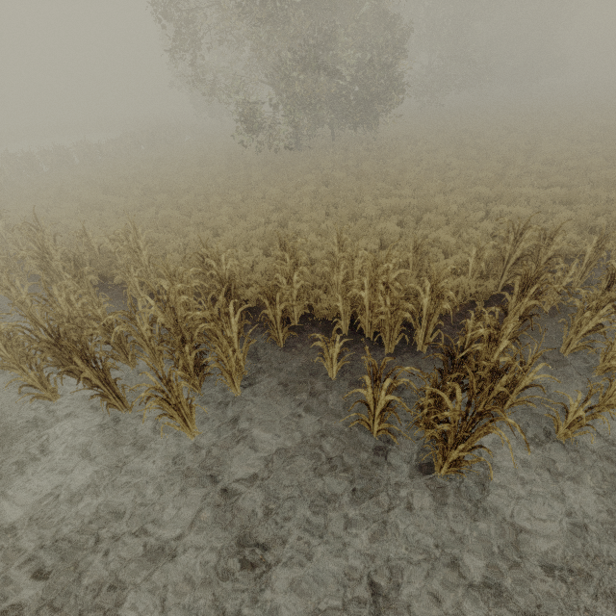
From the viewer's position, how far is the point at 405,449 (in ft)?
15.6

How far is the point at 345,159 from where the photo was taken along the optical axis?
66.2 ft

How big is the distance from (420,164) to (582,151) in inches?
343

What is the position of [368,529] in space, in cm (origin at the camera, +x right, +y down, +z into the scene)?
(78, 286, 397)

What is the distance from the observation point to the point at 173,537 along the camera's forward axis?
13.4 feet

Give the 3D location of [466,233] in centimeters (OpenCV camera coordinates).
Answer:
(500, -236, 973)

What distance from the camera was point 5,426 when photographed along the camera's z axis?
5672mm

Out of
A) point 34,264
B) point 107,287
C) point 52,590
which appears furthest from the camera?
point 107,287

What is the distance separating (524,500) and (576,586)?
34.4 inches

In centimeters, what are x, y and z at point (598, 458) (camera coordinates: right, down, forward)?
(418, 217, 444)

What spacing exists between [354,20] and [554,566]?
22626 mm

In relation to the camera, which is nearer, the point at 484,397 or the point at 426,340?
the point at 484,397

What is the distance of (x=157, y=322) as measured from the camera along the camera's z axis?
548 cm

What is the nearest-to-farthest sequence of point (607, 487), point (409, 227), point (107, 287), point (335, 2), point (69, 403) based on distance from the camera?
point (607, 487) < point (69, 403) < point (107, 287) < point (409, 227) < point (335, 2)

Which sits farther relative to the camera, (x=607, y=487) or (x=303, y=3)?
(x=303, y=3)

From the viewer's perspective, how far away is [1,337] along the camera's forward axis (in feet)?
20.3

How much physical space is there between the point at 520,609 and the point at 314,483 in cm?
257

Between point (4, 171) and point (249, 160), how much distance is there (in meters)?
15.9

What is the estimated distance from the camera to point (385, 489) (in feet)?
14.2

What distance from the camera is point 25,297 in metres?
6.14
